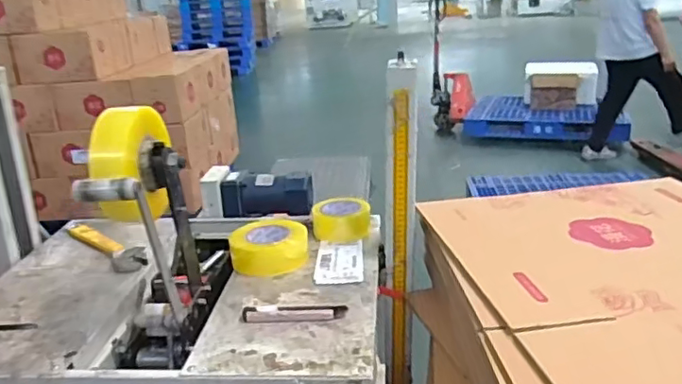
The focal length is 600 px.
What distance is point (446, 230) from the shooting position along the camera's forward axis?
0.98 metres

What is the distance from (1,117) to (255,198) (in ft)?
1.65

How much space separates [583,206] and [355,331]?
18.60 inches

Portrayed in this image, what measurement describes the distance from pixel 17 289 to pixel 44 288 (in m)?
0.05

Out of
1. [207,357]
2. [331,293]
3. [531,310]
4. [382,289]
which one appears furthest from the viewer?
[382,289]

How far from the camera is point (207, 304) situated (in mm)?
985

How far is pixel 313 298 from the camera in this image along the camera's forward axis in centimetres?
95.1

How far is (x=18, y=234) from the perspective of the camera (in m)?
1.17

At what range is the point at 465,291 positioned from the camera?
810 millimetres

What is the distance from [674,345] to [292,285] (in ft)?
1.83

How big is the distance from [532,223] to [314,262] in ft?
1.24

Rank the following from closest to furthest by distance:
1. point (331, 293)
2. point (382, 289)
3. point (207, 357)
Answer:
point (207, 357) < point (331, 293) < point (382, 289)

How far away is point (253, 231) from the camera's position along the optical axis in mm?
1087

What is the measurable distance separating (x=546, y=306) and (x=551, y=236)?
214mm

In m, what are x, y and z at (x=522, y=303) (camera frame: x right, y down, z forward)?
(0.230, 0.140, 0.757)

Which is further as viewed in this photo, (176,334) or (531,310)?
(176,334)

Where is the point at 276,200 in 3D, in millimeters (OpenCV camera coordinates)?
(-139, 19, 1287)

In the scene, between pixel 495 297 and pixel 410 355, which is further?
pixel 410 355

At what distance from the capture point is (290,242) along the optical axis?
1.07 meters

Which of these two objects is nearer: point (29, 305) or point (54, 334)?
point (54, 334)

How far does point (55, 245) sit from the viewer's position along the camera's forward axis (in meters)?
1.19

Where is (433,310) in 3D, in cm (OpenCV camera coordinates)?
(14.9, 19.2, 97.2)

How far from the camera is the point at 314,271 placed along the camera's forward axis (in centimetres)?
102.9
